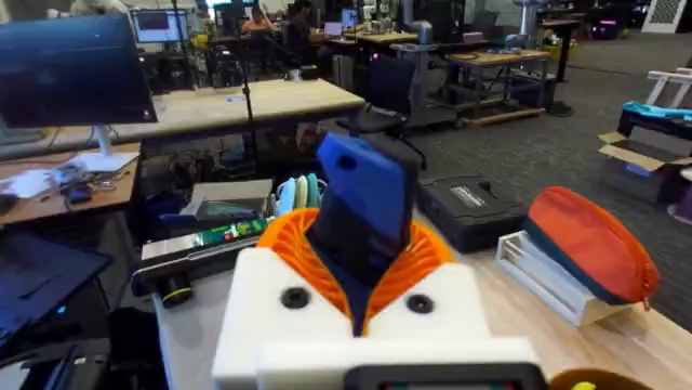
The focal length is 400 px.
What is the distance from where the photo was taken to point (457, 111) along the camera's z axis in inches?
181.75

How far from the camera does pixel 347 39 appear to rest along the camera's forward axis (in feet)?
15.24

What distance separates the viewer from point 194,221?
1144mm

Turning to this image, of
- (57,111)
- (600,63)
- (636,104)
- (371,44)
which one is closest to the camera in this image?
(57,111)

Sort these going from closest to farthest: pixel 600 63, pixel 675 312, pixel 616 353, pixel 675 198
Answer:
1. pixel 616 353
2. pixel 675 312
3. pixel 675 198
4. pixel 600 63

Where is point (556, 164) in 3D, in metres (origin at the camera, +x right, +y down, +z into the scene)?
(1.697, -0.210, 3.258)

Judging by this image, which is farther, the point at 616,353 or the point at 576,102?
the point at 576,102

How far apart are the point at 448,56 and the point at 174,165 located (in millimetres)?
3088

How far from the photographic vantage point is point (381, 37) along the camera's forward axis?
4.48 meters

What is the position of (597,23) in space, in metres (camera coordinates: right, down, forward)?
(3.877, -2.612, 6.193)

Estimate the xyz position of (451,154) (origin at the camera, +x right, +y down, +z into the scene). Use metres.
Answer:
(0.902, -0.315, 3.537)

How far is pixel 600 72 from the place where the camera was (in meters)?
6.47

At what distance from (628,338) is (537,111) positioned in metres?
4.47

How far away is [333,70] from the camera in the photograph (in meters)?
4.68

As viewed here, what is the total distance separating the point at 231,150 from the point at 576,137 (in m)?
3.21

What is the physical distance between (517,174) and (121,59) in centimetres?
275.2

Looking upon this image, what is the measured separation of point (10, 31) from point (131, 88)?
39.7 centimetres

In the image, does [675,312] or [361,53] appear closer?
[675,312]

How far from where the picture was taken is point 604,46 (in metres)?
6.47

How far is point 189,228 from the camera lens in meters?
1.16

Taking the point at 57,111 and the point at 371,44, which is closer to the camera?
the point at 57,111

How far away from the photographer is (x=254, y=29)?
440.0 centimetres

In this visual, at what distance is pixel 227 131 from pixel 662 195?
2.75 meters
